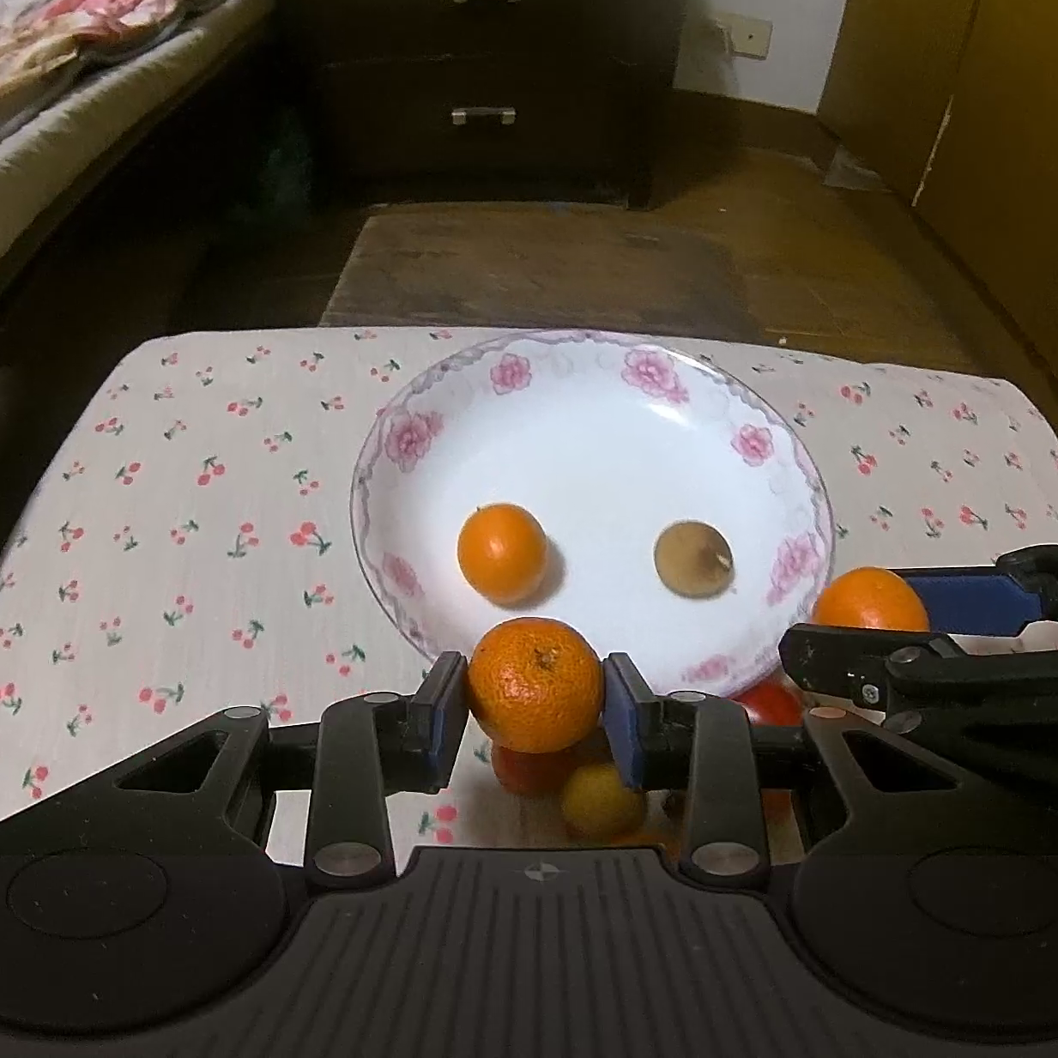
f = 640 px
Tell me the move, in the camera's own directions (left/right, up/down, forward/back), that brings the cherry-print cloth at (156, 500) to where the brown round fruit at (693, 559) is. Right by 9.2 in / down by 0.9 in / back by 1.3 in
Would a person carrying the flowered plate at (716, 421) over to the cherry-print cloth at (156, 500) have to move it toward the right or the left side of the photo? Left
Would a person carrying the dark drawer chest over to the cherry-print cloth at (156, 500) have to move it toward the right or the left side of the photo? Left
Which is it in the photo: is the flowered plate at (716, 421) to the left or to the right of the small orange at (503, 552)? Right
Is the width of the small orange at (503, 552) larger than 3 in? Yes or no? No
When the dark drawer chest is moved over to the small orange at (503, 552), does it end up farther from the camera or closer to it? Closer
The rough-skinned mandarin: which way does the flowered plate at (716, 421) have to move to get there, right or left? Left
Is the brown round fruit at (693, 559) wider than 2.9 in across? Yes or no? No
